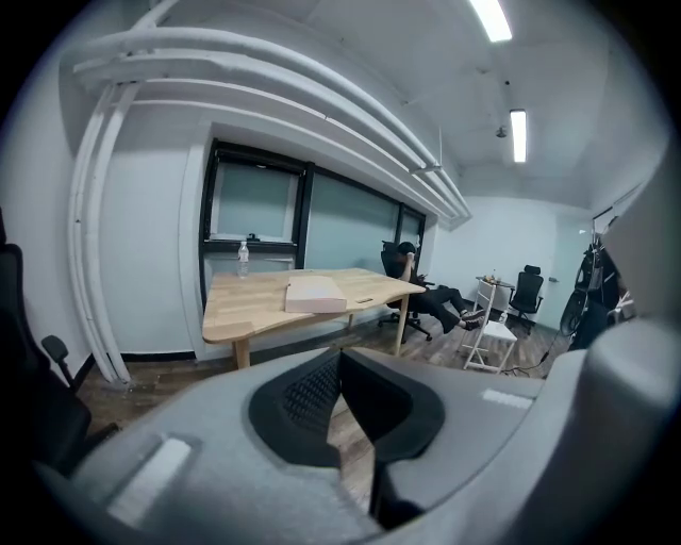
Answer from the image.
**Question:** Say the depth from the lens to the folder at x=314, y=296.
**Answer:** 62.8 centimetres, roughly.

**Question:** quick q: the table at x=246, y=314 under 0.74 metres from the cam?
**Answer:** Yes.

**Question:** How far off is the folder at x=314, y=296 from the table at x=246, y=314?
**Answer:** Straight line: 26.6 centimetres.

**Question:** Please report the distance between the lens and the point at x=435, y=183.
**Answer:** Maybe 192.6 centimetres.

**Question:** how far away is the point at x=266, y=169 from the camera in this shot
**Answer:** The camera is 130.9 centimetres from the point at x=266, y=169.

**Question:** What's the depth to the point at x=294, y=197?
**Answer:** Somewhere near 154.0 centimetres.

